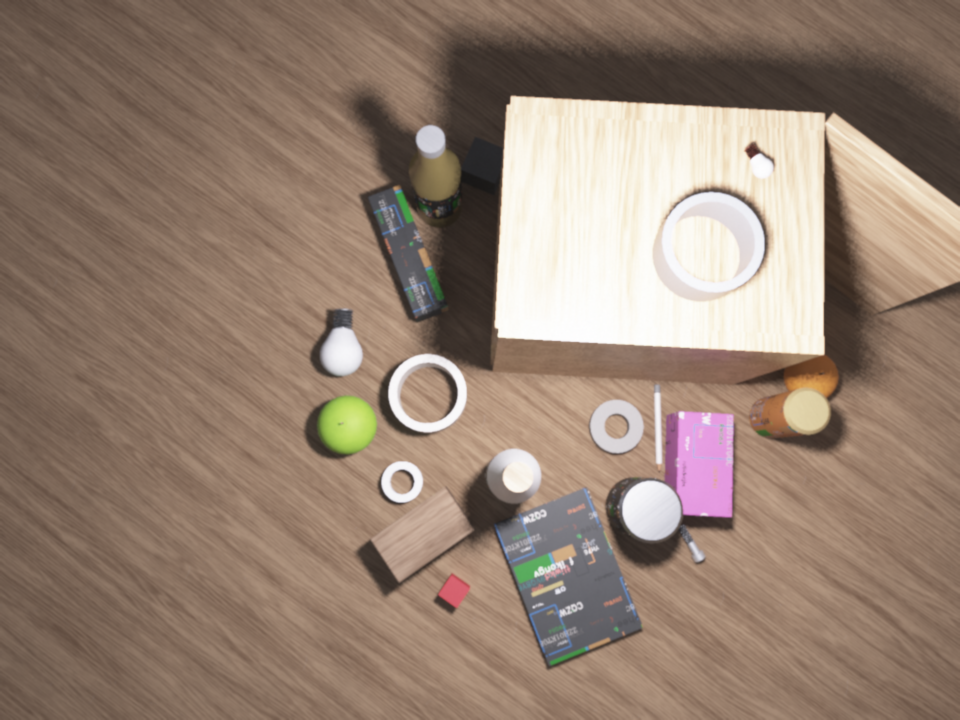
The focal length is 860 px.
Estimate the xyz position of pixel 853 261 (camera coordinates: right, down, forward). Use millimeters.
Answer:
(449, -118, 1034)

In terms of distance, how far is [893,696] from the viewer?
106.1 centimetres

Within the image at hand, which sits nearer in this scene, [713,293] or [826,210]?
[713,293]

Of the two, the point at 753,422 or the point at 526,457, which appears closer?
the point at 526,457

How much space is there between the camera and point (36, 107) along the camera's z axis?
3.776 ft

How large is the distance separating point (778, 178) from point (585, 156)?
0.189 m

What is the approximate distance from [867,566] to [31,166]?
1199mm

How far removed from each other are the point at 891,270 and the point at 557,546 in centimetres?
51.0

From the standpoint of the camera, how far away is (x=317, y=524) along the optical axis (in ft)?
3.555

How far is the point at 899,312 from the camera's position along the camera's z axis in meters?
1.122

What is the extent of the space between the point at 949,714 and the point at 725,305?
642 millimetres

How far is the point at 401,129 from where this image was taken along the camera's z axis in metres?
1.150

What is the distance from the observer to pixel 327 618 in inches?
42.09

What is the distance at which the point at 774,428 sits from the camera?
102.4cm

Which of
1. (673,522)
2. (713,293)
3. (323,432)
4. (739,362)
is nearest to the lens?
(713,293)

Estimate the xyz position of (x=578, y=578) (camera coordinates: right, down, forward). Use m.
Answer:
(0.121, 0.269, 1.061)

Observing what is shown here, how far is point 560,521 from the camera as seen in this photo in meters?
1.070
